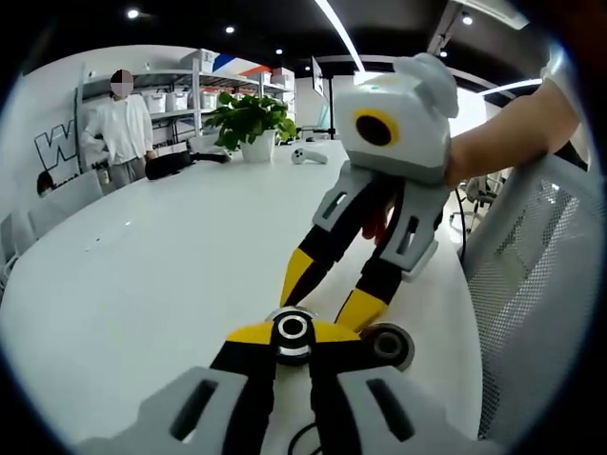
> please estimate depth for pixel (350, 389)
(Unit: mm)
48 millimetres.
> please estimate depth for pixel (131, 264)
(Unit: mm)
198 millimetres.
> please estimate depth for pixel (455, 326)
(Unit: mm)
123 millimetres.
> please estimate depth for pixel (328, 153)
(Unit: mm)
904 millimetres.
